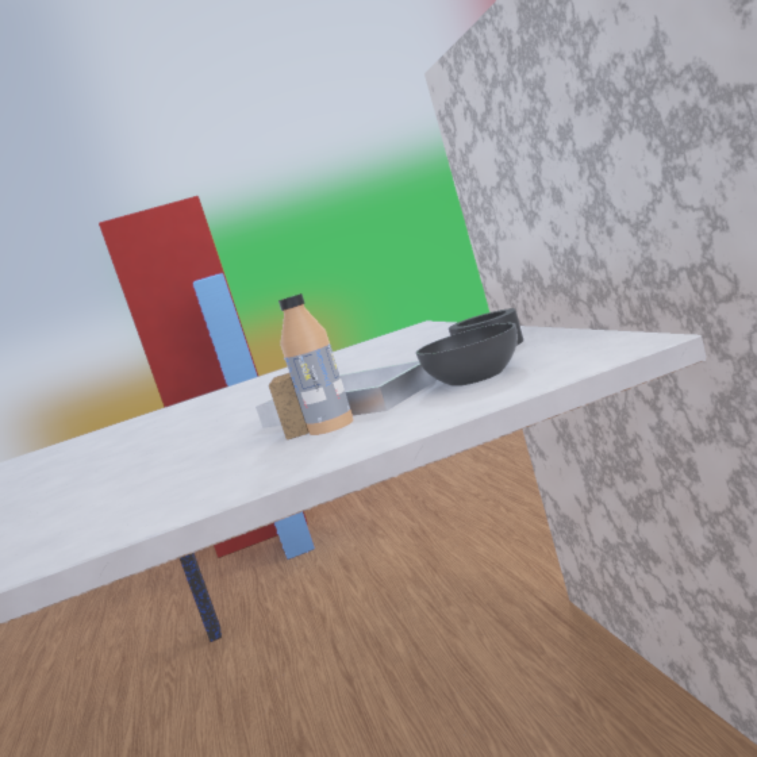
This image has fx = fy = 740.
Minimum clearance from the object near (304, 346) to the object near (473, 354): 10.1 centimetres
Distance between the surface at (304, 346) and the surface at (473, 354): 20.0 centimetres
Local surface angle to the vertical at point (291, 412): 0 deg
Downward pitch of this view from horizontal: 9 deg
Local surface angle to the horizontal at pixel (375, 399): 89 deg
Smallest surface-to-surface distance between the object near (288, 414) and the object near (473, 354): 15.6 centimetres
